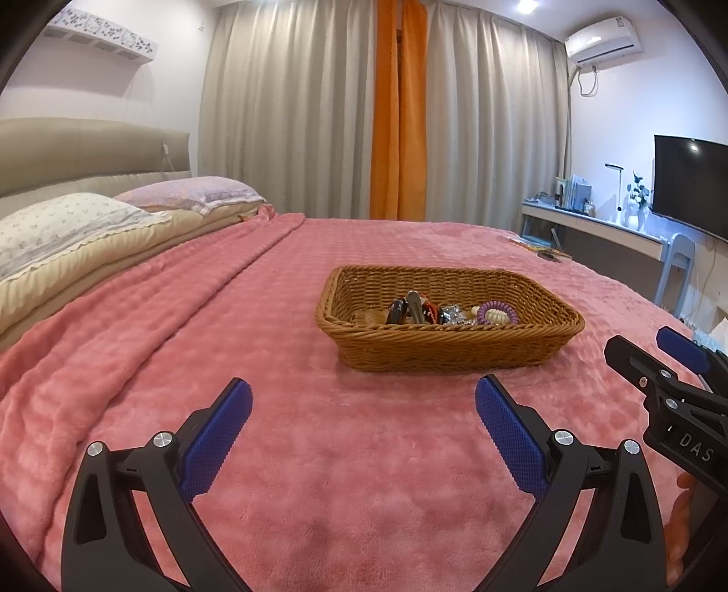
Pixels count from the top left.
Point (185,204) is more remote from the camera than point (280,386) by 458 millimeters.
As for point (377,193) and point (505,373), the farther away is point (377,193).
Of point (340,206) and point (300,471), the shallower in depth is point (300,471).
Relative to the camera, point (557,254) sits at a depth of 908 millimeters.
